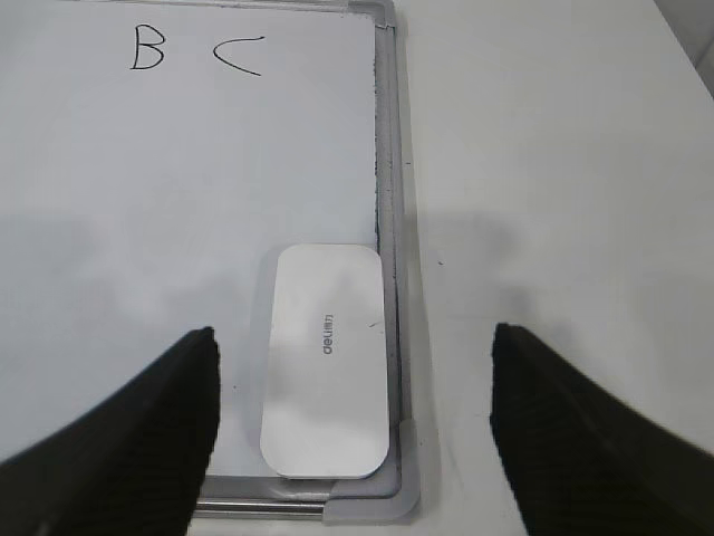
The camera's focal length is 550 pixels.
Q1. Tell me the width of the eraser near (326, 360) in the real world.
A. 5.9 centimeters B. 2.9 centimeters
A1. A. 5.9 centimeters

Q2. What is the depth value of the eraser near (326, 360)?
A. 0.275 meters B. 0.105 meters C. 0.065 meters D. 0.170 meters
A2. A. 0.275 meters

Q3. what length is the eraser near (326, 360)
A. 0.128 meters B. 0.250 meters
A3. A. 0.128 meters

